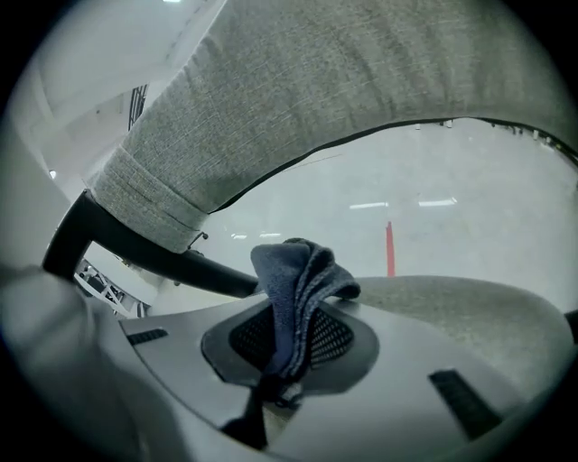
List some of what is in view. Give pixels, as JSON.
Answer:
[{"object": "seat", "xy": [470, 312]}, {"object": "backrest", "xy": [343, 100]}, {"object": "cloth", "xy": [298, 271]}]

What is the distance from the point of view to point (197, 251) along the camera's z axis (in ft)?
4.076
